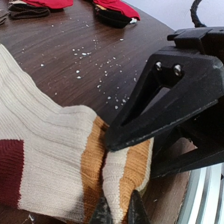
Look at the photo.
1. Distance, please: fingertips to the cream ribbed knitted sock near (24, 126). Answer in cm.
Approx. 8cm.
